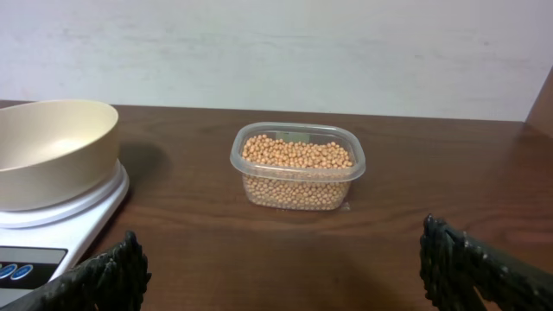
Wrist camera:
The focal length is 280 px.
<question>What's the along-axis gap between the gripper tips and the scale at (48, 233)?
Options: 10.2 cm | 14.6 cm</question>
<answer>14.6 cm</answer>
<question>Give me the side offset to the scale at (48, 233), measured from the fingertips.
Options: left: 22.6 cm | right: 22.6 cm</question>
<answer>left: 22.6 cm</answer>
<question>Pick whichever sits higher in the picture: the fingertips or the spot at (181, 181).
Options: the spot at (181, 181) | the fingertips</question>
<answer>the spot at (181, 181)</answer>
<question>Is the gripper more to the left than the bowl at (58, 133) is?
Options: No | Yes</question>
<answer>No</answer>
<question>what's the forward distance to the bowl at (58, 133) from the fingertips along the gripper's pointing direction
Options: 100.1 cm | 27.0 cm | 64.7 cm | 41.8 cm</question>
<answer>27.0 cm</answer>
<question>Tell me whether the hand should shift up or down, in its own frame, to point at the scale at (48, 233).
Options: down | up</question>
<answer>down</answer>
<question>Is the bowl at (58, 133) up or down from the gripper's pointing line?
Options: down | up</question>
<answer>down</answer>
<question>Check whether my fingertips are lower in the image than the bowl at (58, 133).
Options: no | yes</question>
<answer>yes</answer>
